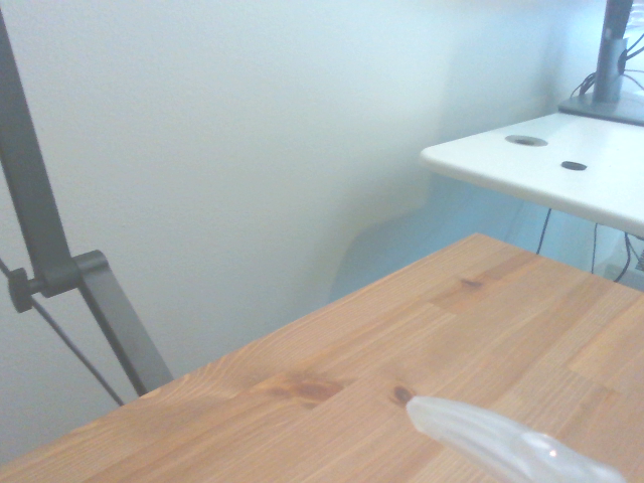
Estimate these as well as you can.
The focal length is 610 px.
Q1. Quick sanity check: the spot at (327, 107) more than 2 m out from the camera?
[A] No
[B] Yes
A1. A

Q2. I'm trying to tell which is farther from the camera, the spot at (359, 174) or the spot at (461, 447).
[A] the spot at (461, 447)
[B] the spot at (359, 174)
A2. B

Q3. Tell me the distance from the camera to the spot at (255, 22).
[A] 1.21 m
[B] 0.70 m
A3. B

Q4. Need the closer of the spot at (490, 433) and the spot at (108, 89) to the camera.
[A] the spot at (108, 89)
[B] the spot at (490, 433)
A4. B

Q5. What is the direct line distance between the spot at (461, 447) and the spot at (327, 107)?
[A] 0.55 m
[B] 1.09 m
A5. A

